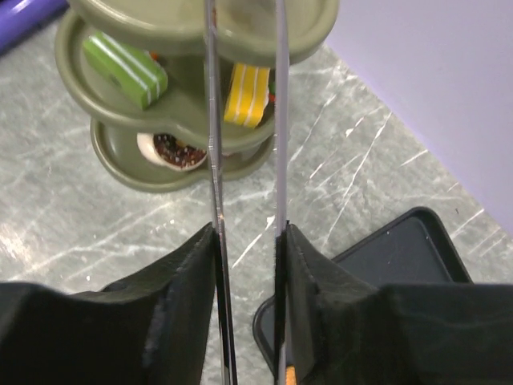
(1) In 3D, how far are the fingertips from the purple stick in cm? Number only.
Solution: 44.0
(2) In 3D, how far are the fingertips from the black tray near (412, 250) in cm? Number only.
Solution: 44.1
